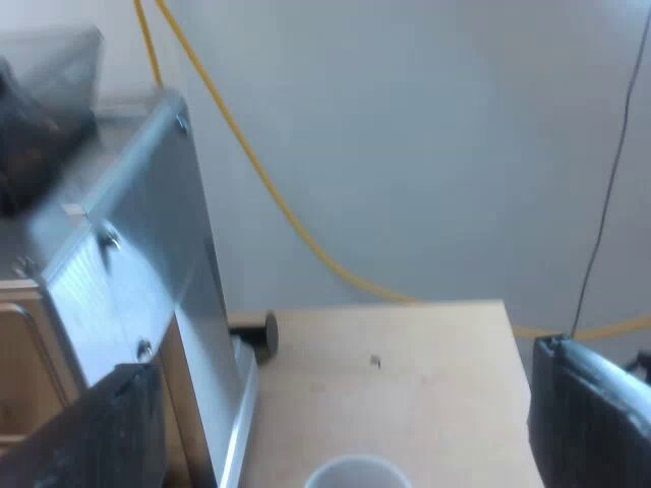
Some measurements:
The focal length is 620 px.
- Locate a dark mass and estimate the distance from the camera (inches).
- (31, 122), 13.0 inches
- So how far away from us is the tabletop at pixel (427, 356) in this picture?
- About 27.3 inches.
